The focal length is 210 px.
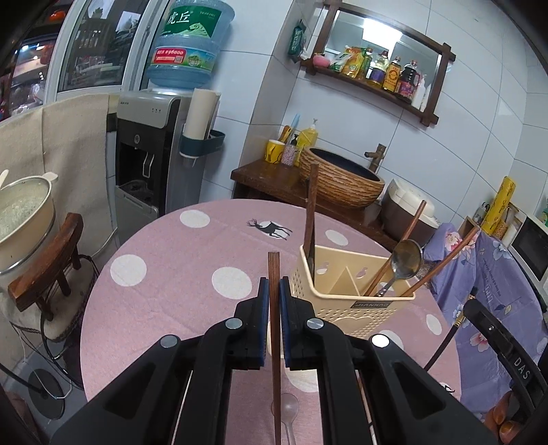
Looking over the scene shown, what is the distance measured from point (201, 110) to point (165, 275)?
1.667 ft

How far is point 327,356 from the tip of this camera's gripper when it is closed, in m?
0.074

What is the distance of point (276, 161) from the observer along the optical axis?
3.334 feet

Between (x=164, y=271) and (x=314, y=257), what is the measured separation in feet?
0.821

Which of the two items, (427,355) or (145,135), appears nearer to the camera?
(427,355)

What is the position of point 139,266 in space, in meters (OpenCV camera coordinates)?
(-0.230, 0.063, 0.302)

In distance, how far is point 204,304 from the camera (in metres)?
0.293

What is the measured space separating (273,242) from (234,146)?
520 mm

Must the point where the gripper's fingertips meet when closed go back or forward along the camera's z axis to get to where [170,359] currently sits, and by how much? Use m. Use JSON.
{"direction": "back", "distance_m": 0.076}

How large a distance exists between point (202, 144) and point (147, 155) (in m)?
0.226

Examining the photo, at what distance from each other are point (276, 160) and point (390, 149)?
2.040 feet

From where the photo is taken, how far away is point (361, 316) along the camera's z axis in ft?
0.658

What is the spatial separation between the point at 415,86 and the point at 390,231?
2.464ft

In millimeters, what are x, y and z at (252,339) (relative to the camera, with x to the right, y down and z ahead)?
(-8, 42, 73)

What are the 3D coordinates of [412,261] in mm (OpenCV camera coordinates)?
(166, 37, 211)

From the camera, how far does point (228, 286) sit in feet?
1.106

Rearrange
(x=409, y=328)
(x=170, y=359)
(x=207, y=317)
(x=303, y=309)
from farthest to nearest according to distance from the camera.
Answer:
(x=409, y=328)
(x=207, y=317)
(x=303, y=309)
(x=170, y=359)

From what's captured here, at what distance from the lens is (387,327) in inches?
13.56

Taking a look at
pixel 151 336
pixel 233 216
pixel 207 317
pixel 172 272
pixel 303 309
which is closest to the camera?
pixel 303 309

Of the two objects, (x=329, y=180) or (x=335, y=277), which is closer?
(x=335, y=277)

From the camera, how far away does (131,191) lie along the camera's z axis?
0.732 meters

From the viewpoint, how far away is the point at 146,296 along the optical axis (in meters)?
0.263

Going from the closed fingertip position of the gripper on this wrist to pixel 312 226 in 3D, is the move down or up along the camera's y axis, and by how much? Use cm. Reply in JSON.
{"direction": "up", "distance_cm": 3.8}

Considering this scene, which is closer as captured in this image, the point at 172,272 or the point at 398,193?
the point at 172,272

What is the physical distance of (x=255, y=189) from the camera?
0.813 meters

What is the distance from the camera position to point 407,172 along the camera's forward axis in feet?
3.168

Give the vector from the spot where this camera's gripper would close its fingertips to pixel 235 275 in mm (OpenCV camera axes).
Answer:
(-69, 46, 231)
